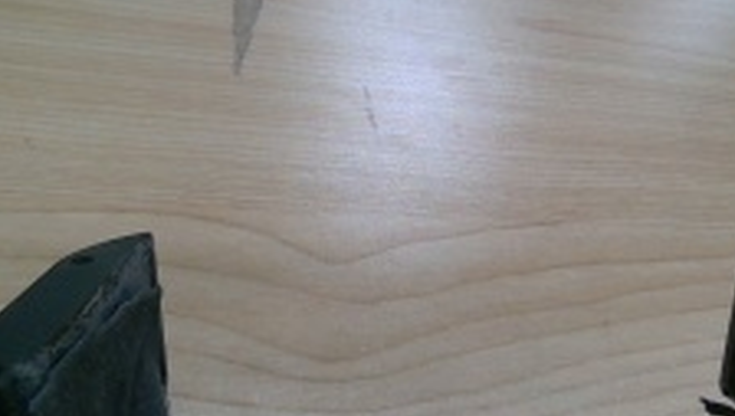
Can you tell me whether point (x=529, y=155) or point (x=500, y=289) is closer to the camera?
point (x=500, y=289)
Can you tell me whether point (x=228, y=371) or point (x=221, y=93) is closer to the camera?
point (x=228, y=371)
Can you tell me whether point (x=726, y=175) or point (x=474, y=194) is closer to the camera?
point (x=474, y=194)
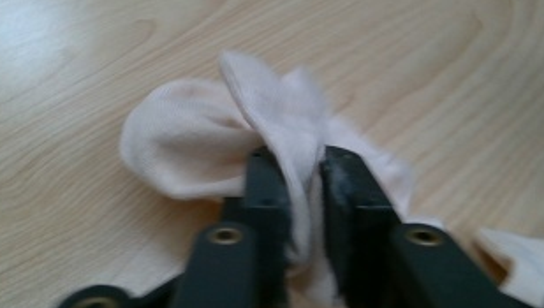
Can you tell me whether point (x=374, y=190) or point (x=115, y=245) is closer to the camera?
point (x=374, y=190)
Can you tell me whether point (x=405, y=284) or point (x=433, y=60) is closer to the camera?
point (x=405, y=284)
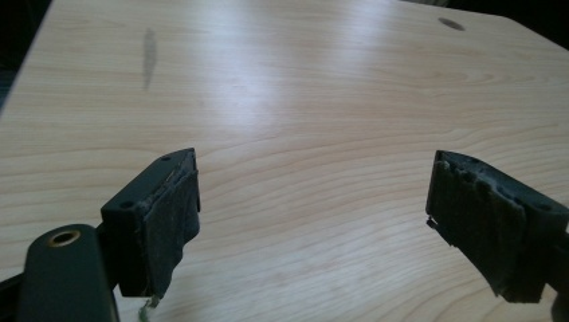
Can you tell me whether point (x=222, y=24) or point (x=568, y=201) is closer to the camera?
point (x=568, y=201)
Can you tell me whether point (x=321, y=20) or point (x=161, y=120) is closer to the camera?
point (x=161, y=120)
